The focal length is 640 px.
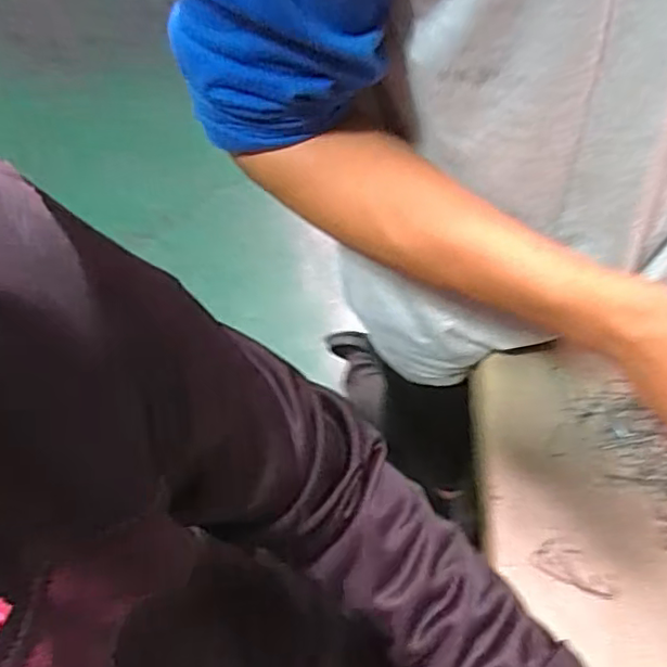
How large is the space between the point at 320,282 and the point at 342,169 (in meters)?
1.22

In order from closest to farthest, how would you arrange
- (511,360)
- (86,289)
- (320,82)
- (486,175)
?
(86,289) < (320,82) < (486,175) < (511,360)

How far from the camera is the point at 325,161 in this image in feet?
1.07

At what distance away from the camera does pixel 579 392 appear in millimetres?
503

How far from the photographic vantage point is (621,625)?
41.9 cm

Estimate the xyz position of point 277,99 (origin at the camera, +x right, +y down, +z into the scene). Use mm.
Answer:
(-26, -110, 294)

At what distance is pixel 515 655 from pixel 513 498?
152 mm

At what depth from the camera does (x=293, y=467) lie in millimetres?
320

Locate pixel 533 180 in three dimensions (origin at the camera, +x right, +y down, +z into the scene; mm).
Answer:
(113, -87, 352)

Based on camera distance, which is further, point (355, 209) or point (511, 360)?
point (511, 360)

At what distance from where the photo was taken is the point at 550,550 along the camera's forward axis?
44.6cm

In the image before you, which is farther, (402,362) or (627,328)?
(402,362)

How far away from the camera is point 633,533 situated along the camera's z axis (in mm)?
446

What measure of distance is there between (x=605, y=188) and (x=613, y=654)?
0.964 feet

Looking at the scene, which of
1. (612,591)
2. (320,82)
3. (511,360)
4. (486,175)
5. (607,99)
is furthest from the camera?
(511,360)

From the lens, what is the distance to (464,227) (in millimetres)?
329

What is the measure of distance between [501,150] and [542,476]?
253mm

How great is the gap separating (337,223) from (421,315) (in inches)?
6.25

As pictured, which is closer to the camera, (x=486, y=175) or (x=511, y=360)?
(x=486, y=175)

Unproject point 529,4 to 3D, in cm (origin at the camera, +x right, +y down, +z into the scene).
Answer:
(8.6, -14.3, 26.8)

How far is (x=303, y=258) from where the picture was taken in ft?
5.37

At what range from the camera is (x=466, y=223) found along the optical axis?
329mm

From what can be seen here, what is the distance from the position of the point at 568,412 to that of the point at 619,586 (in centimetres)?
12.6
